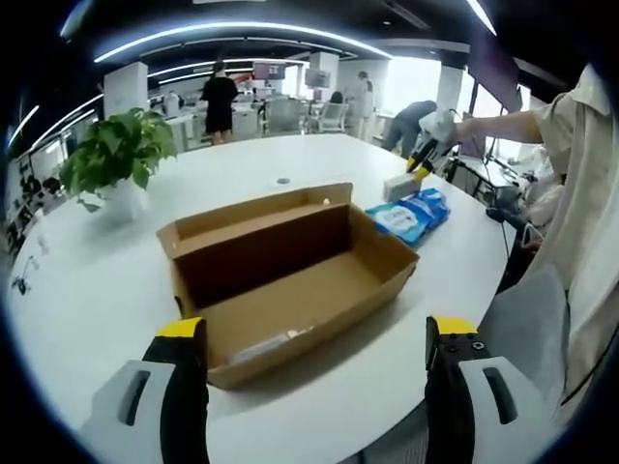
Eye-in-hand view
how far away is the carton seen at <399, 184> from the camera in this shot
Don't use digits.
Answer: forty-seven centimetres
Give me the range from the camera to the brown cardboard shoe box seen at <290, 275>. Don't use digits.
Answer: thirty-two centimetres
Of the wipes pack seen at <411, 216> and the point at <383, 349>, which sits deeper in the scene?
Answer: the wipes pack seen at <411, 216>
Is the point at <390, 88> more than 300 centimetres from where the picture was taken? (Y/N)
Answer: Y
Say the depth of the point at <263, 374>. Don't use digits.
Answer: nineteen centimetres
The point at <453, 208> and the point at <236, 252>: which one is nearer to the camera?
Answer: the point at <236, 252>
